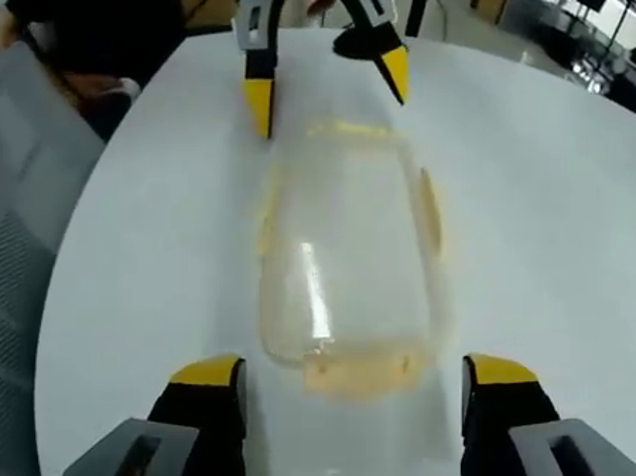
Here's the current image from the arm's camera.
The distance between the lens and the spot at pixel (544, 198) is twenty-two centimetres.
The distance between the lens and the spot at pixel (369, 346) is sixteen centimetres.
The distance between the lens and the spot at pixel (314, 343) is sixteen centimetres.
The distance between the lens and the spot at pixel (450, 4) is three hundred thirteen centimetres.
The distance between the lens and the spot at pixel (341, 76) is thirty-one centimetres.
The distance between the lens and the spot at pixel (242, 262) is eighteen centimetres.
